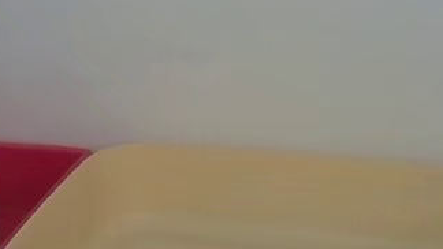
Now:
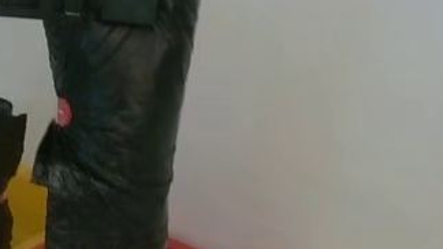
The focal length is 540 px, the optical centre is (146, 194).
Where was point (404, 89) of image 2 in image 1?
out of view
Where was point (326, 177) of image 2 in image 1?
[110, 37]
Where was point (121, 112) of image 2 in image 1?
moved
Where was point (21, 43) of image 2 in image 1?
out of view
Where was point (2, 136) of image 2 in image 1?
out of view
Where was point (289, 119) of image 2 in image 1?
out of view
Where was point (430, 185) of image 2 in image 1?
[190, 13]
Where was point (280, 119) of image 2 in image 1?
out of view
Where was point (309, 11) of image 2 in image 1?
out of view
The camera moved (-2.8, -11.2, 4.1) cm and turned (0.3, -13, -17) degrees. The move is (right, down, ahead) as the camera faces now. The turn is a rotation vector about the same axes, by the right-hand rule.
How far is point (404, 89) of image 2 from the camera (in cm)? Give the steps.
Same point in image 1: out of view, so can't triangulate
Depth ≈ 38.2 cm
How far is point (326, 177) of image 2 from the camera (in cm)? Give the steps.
Same point in image 1: (110, 37)
Lens distortion: small
Corrected for the turn = (110, 37) rotated by (-0.3, 13, 17) degrees = (280, 51)
Disparity in y = 51 − 177 = -126 px
Pixels from centre = 51 − 194 = -143 px
Depth = (focal length × move down − pixels from centre × move ahead) / disparity = (540 × (-11.2) − (-143) × 4.1) / (-126) = (-6048 − (-586.3)) / (-126) = -5461.7 / (-126) = 43.3 cm
